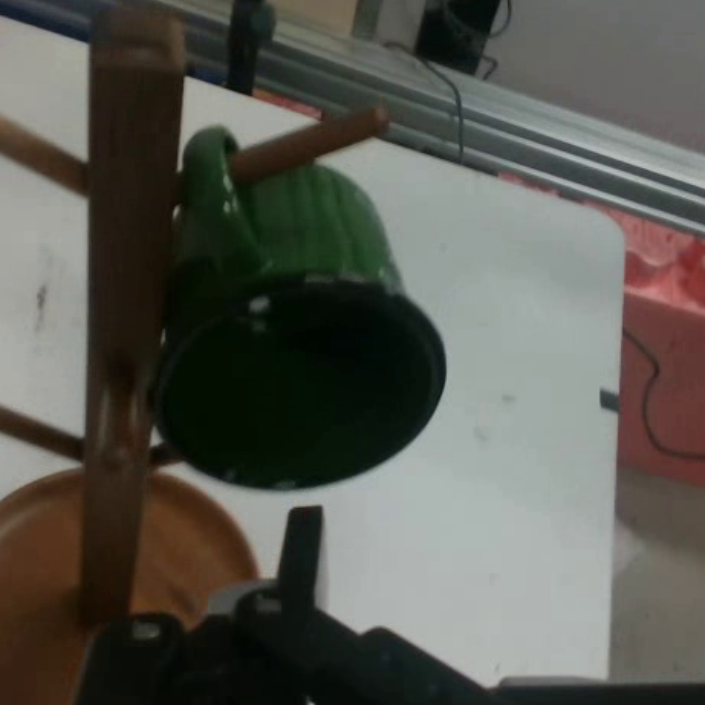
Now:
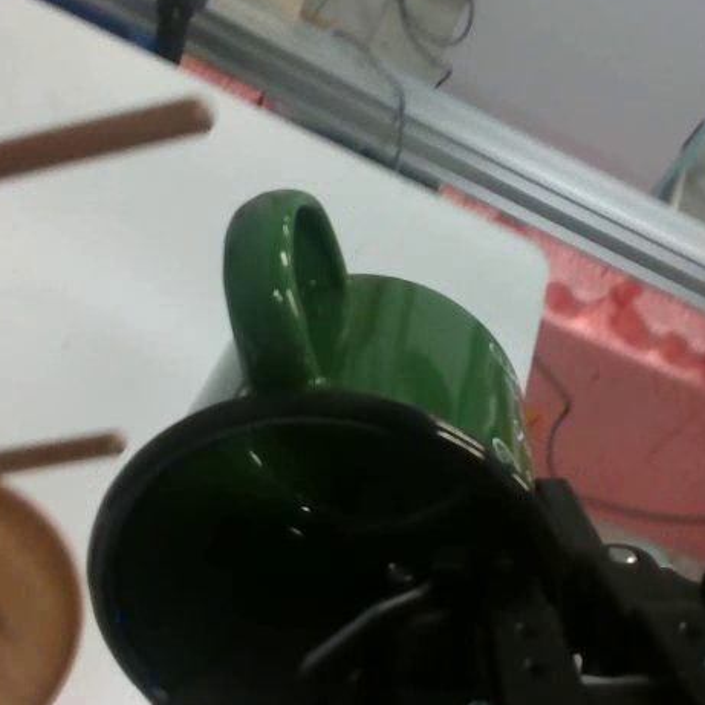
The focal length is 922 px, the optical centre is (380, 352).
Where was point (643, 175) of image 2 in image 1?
[692, 135]
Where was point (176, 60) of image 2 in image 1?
[248, 92]
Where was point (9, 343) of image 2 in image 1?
hidden
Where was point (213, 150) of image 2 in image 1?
hidden
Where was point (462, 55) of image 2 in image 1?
[504, 46]
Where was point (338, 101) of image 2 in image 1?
[397, 108]
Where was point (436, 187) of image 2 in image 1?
[497, 174]
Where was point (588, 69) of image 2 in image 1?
[629, 42]
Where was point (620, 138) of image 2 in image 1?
[669, 104]
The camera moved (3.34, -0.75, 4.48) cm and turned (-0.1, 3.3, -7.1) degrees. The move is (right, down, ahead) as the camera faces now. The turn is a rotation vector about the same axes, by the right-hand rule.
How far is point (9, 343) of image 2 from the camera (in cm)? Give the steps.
Same point in image 1: hidden, so can't triangulate
Estimated depth: about 50.9 cm
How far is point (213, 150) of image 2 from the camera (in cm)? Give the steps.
Same point in image 1: hidden, so can't triangulate
Estimated depth: about 66.6 cm
